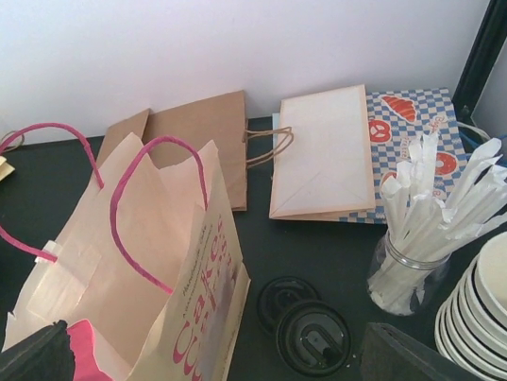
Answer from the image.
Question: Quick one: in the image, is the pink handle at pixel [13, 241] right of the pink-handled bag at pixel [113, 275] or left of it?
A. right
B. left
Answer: B

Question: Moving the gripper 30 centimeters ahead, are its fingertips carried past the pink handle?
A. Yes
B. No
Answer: A

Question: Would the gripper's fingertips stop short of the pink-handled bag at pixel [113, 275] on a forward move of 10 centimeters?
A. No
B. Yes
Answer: B

